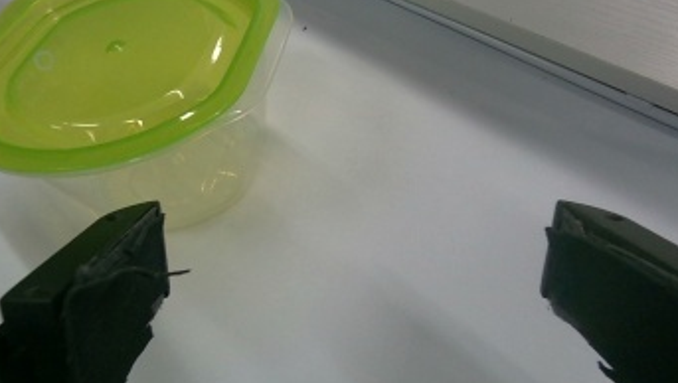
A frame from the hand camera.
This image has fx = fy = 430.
spatial distance the spot at pixel (493,113) to the container seen at (117,87): 14.5 centimeters
the container seen at (117,87) distance from viewpoint: 12.8 centimeters
point-to-point distance the spot at pixel (145,291)–the spot at pixel (534,184): 14.1 centimeters
range to the spot at pixel (20,151): 11.1 centimeters
